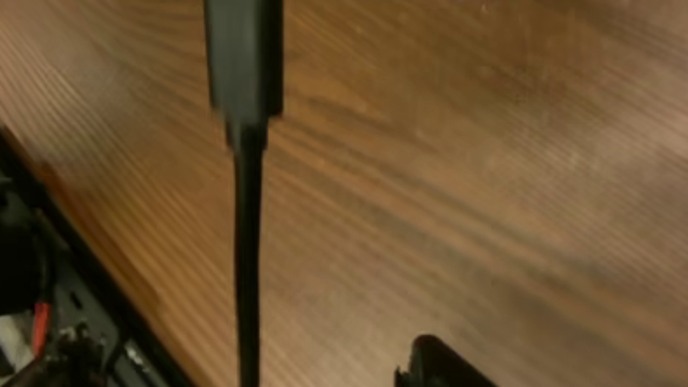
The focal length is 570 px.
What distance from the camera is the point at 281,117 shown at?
0.321 m

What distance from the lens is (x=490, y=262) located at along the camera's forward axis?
0.892ft

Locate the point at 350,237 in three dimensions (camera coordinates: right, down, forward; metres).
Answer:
(0.003, 0.023, 0.302)

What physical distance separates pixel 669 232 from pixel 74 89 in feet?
1.250

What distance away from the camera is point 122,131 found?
0.380 m

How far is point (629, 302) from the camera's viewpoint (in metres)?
0.249

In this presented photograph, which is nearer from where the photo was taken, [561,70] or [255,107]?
[255,107]

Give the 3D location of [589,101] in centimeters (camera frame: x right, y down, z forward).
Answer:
(10.2, -3.9, 25.2)

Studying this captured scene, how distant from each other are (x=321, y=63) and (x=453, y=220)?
0.109m

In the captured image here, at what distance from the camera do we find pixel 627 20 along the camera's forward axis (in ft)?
0.804

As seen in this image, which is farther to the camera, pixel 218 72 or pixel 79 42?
pixel 79 42

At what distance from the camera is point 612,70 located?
248 mm

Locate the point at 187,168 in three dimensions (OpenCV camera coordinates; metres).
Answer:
(-0.101, -0.016, 0.353)

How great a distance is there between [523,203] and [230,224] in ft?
0.554

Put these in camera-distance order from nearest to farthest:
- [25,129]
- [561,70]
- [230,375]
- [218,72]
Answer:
[218,72]
[561,70]
[230,375]
[25,129]

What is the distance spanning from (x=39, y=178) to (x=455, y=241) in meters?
0.331

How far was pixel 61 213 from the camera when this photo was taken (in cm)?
41.0

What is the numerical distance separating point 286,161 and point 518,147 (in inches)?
4.82

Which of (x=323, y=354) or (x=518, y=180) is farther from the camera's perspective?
(x=323, y=354)

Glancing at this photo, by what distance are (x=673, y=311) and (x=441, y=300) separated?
91 mm

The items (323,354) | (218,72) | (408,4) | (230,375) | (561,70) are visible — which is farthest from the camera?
(230,375)

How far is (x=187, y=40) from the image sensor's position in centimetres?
35.1

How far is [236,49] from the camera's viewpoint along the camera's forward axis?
0.260ft
